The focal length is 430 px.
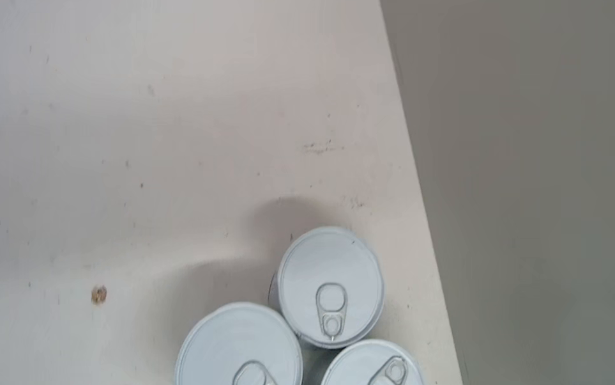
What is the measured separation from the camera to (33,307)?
316 mm

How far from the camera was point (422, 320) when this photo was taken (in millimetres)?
357

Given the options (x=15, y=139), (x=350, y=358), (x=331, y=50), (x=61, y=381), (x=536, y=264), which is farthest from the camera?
(x=331, y=50)

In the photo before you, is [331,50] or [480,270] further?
[331,50]

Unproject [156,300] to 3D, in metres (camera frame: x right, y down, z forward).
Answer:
(-0.108, 0.074, 0.329)

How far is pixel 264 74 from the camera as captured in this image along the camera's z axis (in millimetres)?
411

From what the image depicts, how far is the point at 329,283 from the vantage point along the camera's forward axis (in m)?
0.294

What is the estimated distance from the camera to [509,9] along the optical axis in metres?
0.257

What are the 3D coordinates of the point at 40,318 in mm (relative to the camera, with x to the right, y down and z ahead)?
(-181, 80, 314)

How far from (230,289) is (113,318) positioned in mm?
82

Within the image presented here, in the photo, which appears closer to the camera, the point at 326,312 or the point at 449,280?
the point at 326,312

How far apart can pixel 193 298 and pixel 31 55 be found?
0.788ft

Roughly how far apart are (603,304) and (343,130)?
25.0cm

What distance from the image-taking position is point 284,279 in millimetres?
289

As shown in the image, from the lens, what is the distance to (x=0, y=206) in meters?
0.335

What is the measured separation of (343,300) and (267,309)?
0.052m

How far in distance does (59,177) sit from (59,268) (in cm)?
6.7

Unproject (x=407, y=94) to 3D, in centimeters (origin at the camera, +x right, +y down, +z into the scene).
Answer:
(10.2, -8.9, 40.6)

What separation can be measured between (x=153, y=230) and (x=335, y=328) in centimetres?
15.9

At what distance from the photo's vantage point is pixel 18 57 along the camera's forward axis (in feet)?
1.233

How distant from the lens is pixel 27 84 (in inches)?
14.55

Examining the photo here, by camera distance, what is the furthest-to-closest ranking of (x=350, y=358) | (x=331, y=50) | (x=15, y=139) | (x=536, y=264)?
(x=331, y=50) > (x=15, y=139) > (x=350, y=358) > (x=536, y=264)

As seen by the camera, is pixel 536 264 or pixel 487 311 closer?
pixel 536 264
